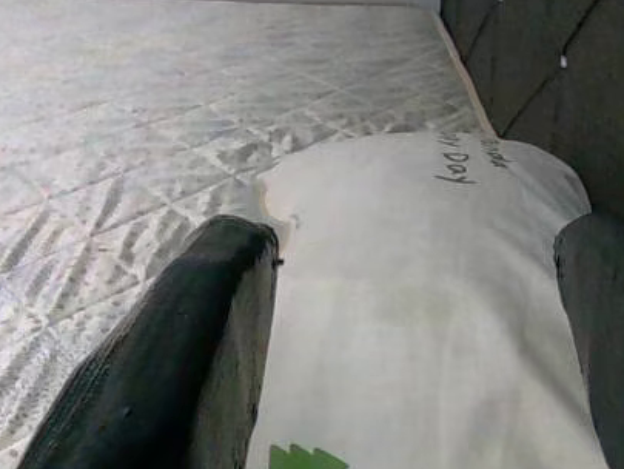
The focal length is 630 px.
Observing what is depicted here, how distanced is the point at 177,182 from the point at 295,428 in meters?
0.477

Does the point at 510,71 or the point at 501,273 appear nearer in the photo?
the point at 501,273

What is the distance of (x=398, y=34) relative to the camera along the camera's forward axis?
3.796 ft

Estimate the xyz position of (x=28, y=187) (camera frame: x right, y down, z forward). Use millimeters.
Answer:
(-329, -56, 762)

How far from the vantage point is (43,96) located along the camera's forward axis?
94.1 centimetres

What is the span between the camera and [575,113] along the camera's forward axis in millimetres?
602

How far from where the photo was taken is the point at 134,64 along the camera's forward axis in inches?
40.70

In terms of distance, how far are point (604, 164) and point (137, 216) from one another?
1.612 ft

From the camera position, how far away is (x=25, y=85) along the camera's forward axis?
0.967 meters

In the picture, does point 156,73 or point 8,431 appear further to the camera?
point 156,73

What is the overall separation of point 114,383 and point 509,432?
287 millimetres

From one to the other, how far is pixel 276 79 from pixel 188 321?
0.961 metres

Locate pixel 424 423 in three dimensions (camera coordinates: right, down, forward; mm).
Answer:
(58, 97, 326)

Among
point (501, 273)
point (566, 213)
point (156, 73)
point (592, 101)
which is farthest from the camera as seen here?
point (156, 73)

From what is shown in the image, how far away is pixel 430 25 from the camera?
1.195 meters

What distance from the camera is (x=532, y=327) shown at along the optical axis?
0.356 metres

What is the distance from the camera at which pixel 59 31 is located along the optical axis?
3.738 ft

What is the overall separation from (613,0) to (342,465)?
454 mm

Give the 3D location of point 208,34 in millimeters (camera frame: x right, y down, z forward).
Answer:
(-187, -363, 1142)

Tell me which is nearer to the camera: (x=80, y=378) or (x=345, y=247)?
(x=80, y=378)

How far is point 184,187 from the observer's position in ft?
2.509

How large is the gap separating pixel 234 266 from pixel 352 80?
95.4cm

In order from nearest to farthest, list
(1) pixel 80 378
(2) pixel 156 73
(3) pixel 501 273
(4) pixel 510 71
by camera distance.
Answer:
(1) pixel 80 378 → (3) pixel 501 273 → (4) pixel 510 71 → (2) pixel 156 73
